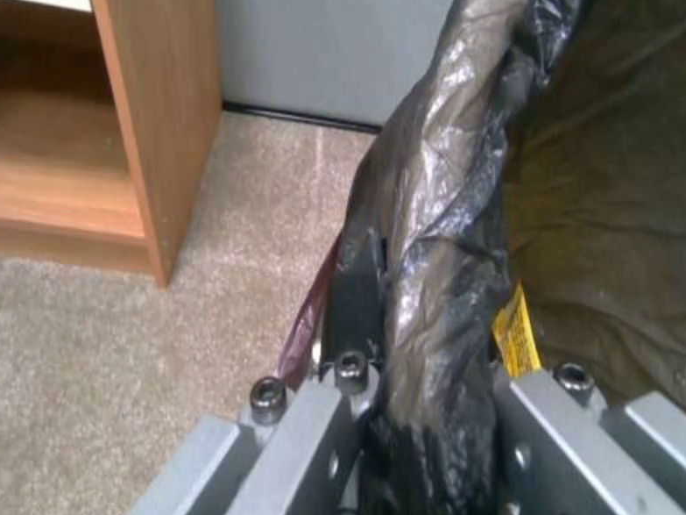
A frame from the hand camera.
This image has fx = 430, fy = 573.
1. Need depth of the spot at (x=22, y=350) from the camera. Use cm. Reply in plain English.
Relative to the camera, the spot at (x=22, y=350) sits at a depth of 51.4 centimetres.
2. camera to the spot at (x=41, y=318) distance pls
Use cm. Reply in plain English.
The estimated depth of the spot at (x=41, y=318) from the camera is 53.7 centimetres.
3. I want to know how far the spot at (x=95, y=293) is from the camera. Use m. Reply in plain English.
The camera is separated from the spot at (x=95, y=293) by 0.564 metres.
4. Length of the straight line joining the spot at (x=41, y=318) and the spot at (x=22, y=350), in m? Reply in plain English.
From the spot at (x=41, y=318) to the spot at (x=22, y=350) it is 0.034 metres.
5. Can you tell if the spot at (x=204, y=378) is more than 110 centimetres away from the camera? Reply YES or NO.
NO
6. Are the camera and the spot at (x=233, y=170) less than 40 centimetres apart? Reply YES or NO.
NO
